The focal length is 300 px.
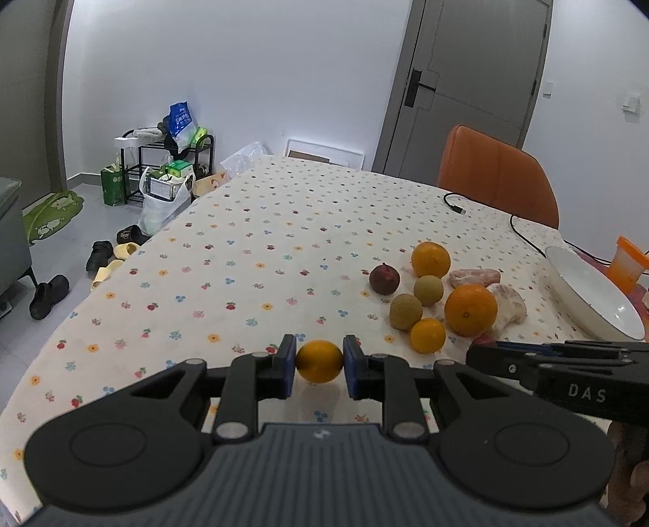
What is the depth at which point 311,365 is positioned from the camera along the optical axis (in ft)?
0.442

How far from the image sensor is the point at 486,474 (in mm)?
41

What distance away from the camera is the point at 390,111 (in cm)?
150.8

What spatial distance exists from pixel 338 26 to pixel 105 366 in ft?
5.991

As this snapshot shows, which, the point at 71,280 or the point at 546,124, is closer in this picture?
the point at 71,280

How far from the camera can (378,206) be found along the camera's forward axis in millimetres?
424

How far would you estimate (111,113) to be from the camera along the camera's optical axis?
1601mm

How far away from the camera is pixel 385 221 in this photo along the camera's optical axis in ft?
1.260

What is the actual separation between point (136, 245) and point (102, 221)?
0.531 metres

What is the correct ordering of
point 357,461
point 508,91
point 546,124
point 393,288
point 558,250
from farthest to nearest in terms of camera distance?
point 508,91
point 546,124
point 558,250
point 393,288
point 357,461

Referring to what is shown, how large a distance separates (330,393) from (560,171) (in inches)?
64.28

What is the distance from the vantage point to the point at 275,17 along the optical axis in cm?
125.8

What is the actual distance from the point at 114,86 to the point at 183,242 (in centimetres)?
225.6

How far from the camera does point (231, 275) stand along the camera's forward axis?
23.4 centimetres

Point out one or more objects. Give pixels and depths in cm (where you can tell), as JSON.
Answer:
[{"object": "flowered tablecloth", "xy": [252, 259], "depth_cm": 25.7}, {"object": "orange chair", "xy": [494, 174], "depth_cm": 71.7}, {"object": "small yellow-orange citrus", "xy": [319, 361], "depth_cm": 13.5}, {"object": "black cable", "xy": [457, 208]}, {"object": "orange cup", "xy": [628, 264]}]

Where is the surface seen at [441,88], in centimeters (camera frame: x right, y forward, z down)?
(67.5, 138.8, -103.6)

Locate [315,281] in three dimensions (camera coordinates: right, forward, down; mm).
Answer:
(-6, 249, 8)

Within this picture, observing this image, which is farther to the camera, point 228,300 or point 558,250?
point 558,250
